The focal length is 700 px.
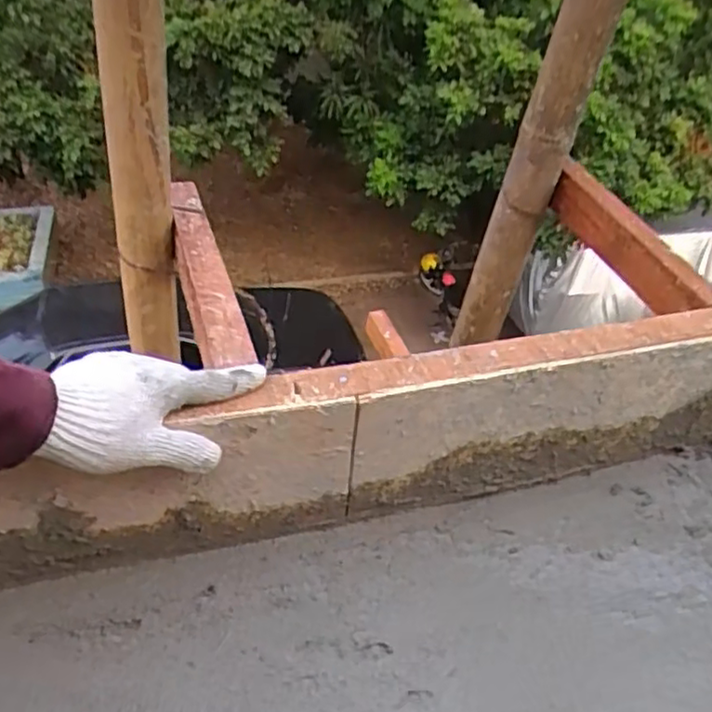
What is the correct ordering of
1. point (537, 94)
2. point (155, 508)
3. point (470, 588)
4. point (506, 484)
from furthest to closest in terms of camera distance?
point (537, 94)
point (506, 484)
point (470, 588)
point (155, 508)

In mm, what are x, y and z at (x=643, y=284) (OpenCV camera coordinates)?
(332, -82, 801)

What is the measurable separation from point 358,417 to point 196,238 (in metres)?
0.303

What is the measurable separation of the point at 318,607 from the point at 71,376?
0.282 metres

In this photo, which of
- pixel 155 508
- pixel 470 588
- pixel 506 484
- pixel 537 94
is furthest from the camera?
pixel 537 94

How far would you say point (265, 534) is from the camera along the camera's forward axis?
62.8cm

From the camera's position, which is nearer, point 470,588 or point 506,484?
point 470,588

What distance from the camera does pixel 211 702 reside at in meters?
0.527

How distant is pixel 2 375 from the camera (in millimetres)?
439

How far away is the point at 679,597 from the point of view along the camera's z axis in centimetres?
63.1

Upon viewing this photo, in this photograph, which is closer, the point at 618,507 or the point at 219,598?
the point at 219,598

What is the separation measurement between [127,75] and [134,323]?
1.025ft

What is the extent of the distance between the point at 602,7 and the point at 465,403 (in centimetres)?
46.7

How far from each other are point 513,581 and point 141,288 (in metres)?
0.517

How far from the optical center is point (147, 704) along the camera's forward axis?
0.522 m

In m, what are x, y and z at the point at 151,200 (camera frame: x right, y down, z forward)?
(-0.209, -0.160, 0.713)

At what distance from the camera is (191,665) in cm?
54.7

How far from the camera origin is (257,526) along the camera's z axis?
0.619m

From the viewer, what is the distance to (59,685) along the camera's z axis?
0.523 metres

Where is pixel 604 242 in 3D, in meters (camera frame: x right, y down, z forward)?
(0.300, -0.138, 0.840)

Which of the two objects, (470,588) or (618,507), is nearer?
(470,588)

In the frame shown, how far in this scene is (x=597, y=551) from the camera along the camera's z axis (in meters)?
0.662

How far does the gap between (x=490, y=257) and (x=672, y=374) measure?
36.5cm
